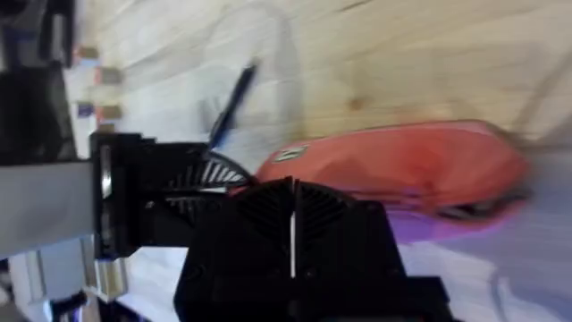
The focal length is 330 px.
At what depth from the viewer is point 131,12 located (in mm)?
534

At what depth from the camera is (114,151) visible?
248mm

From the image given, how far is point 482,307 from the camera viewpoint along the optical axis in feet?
0.83

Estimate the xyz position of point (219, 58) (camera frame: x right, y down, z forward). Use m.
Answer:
(-0.089, -0.123, 0.413)

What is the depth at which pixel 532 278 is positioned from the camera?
23.0cm

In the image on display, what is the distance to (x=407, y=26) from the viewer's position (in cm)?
26.2

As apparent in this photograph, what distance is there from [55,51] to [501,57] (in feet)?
2.65

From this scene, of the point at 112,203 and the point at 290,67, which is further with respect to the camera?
the point at 290,67

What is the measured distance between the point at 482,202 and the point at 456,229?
21 millimetres

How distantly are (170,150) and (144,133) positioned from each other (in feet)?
1.11

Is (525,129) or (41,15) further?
(41,15)

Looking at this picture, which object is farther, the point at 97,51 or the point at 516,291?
the point at 97,51

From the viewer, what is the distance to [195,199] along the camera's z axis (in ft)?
0.88

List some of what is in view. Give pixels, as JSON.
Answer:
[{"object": "bag", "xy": [401, 170]}]

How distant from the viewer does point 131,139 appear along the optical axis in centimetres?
26.6

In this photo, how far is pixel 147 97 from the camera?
0.54 meters

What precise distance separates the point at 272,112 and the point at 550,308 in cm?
29.0

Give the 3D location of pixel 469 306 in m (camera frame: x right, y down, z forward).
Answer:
(0.143, 0.119, 0.259)
